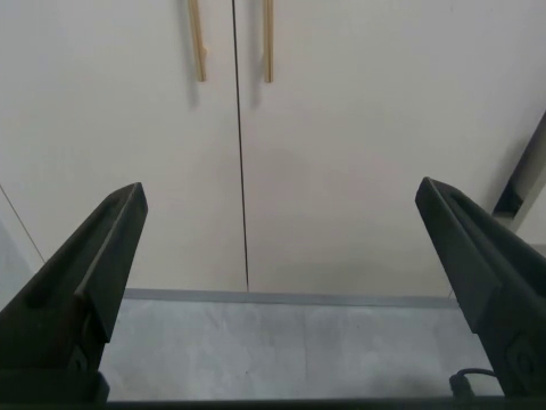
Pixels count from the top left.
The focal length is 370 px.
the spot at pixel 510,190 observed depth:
58cm.
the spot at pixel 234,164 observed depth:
53cm.
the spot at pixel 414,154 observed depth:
53cm.
